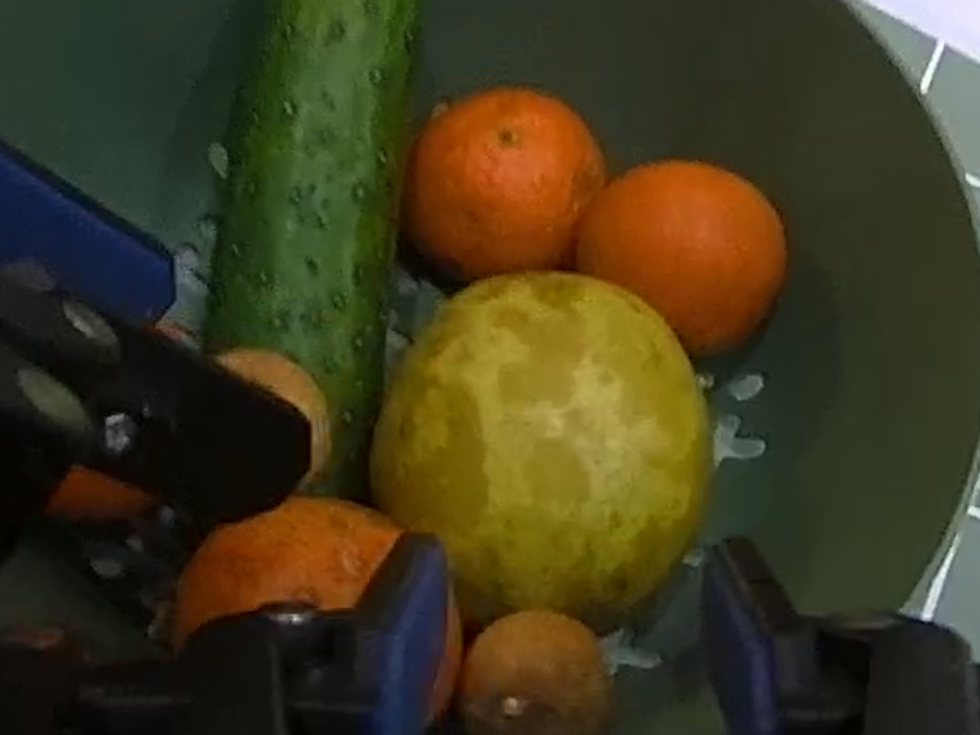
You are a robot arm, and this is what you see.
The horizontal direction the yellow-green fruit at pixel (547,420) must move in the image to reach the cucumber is left.
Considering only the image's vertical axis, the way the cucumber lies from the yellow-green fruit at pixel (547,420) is up.
